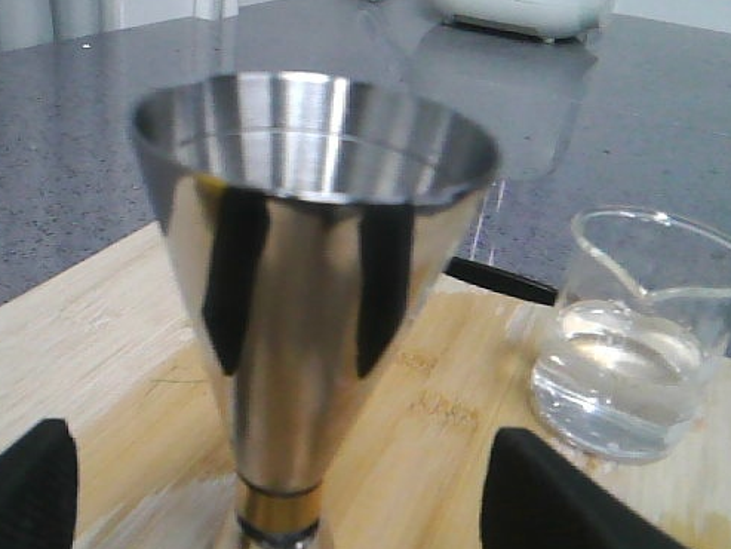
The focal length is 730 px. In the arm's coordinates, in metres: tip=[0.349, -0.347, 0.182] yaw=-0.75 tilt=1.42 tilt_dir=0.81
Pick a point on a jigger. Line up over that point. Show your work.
Jigger: at (318, 198)
Where the gripper would land: (278, 512)
Offset right in the image ≈ -0.003 m
Offset up in the image ≈ -0.018 m (measured in the arm's xy plane; from this camera angle, the point appears above the landing spot)
Image right, in the arm's axes = (cos(yaw), sin(yaw)) = (cos(-0.75), sin(-0.75)) = (0.732, -0.682)
Image up, in the arm's axes = (-sin(yaw), cos(yaw)) = (0.682, 0.732)
Move = offset right × image right + offset up × image up = -0.003 × (0.732, -0.682) + (-0.018) × (0.682, 0.732) = (-0.014, -0.011) m
New position = tip + move = (0.349, -0.347) + (-0.014, -0.011) = (0.335, -0.358) m
Distance to move = √((-0.014)² + (-0.011)²) = 0.018 m
Lined up already (within 0.02 m)? 0.018 < 0.02, so yes
